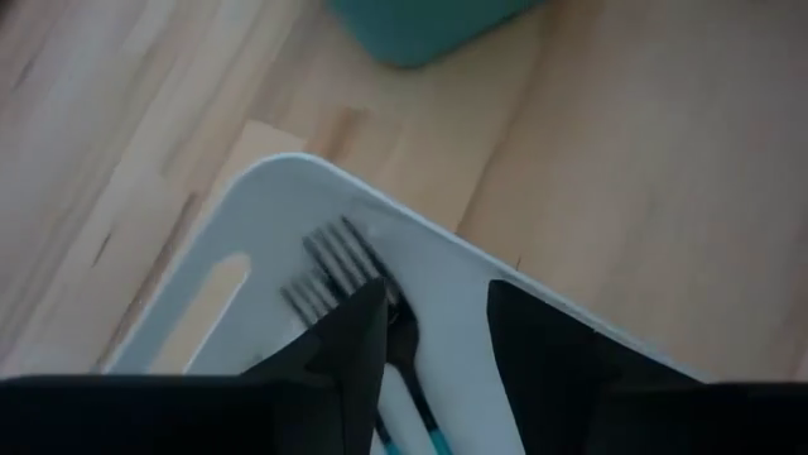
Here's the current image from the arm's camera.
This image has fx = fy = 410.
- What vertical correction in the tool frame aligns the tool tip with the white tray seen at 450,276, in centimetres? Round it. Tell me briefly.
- Go 3 centimeters down.
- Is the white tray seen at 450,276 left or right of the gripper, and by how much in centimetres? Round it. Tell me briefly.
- Estimate: 1 centimeter to the right.
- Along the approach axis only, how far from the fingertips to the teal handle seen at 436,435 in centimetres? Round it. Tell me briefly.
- About 3 centimeters, forward only.
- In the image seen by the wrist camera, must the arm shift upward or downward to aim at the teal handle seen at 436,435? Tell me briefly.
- I'd say down.
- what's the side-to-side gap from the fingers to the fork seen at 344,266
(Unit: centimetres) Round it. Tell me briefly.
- From here, 4 centimeters to the left.
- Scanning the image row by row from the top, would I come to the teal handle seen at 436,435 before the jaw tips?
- No.
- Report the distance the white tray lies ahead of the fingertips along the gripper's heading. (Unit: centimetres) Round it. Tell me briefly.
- Approximately 7 centimeters.
